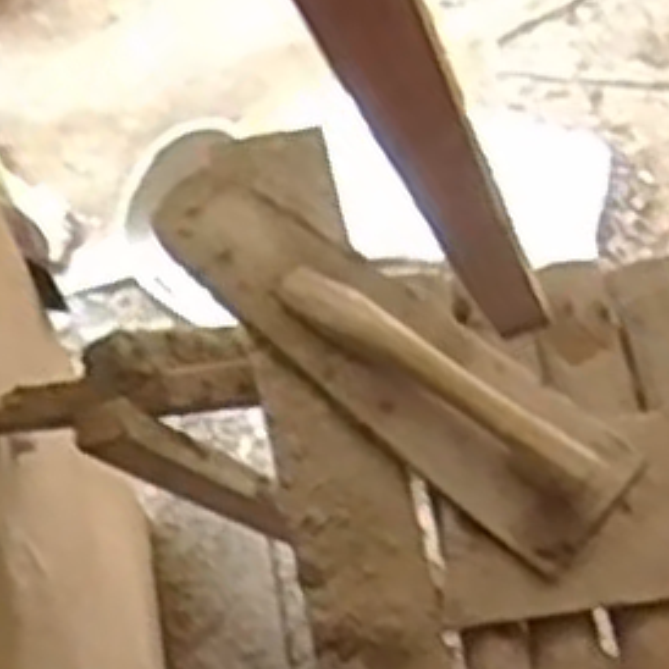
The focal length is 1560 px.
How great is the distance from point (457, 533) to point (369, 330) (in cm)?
19.8

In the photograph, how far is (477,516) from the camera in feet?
4.544

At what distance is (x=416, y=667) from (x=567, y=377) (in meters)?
0.300

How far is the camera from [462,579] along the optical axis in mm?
1396

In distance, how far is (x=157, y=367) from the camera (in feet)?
4.916

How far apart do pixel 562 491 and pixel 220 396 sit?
14.08 inches

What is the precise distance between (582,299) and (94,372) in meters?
0.468

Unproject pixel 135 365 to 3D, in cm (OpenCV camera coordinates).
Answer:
(-19.1, 3.0, 149.1)

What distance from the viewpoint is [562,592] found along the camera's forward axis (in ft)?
4.514

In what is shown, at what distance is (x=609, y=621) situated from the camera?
1394mm

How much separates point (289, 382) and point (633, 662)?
39.9cm

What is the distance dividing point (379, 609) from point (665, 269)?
0.413 metres

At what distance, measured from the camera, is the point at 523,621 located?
138.6 cm

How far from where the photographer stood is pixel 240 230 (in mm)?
1468

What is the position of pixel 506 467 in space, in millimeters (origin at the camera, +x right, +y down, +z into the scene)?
(150, 116, 1357)

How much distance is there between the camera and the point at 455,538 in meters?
1.394

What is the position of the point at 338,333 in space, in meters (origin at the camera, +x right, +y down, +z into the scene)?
(0.003, -0.001, 1.408)

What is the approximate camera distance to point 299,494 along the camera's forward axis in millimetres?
1412
